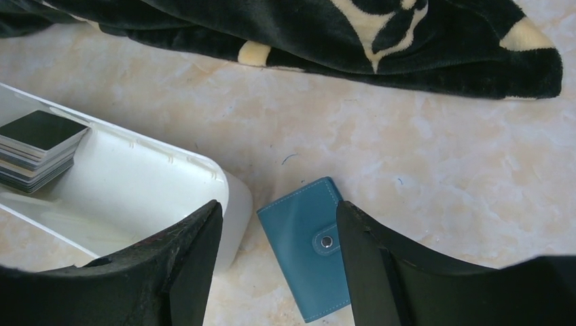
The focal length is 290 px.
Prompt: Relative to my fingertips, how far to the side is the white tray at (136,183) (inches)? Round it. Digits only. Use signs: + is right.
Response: -6

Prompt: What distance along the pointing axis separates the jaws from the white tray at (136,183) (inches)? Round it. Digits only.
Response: 4

